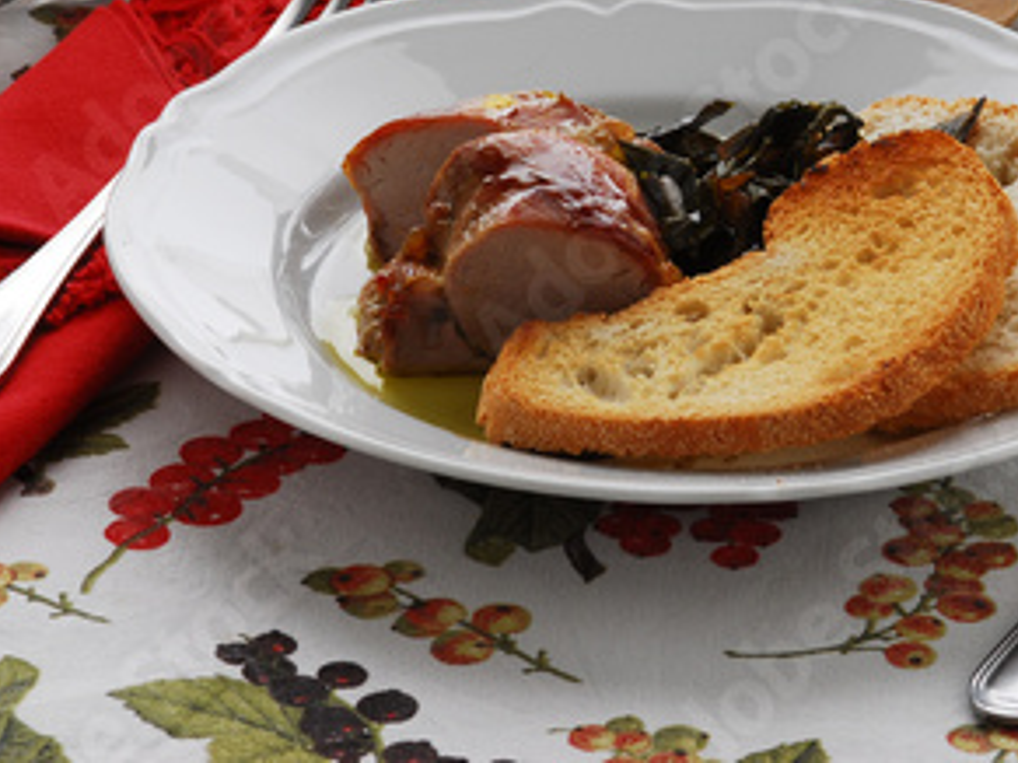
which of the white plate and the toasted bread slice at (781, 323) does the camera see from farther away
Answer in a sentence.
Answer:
Between the white plate and the toasted bread slice at (781, 323), the more distant from the lens is the white plate.
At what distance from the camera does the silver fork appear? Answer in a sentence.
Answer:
The estimated depth of the silver fork from the camera is 29.2 inches.
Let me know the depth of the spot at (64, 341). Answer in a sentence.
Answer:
The spot at (64, 341) has a depth from the camera of 28.7 inches.
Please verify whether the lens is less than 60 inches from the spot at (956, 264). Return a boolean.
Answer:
True
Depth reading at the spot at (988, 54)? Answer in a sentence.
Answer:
Along the camera's viewing axis, the spot at (988, 54) is 32.1 inches out.
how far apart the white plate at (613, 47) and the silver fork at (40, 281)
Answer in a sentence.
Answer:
The distance separating the white plate at (613, 47) and the silver fork at (40, 281) is roughly 6.2 inches.
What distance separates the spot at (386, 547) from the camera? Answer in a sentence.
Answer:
From where the picture was taken, the spot at (386, 547) is about 27.0 inches away.
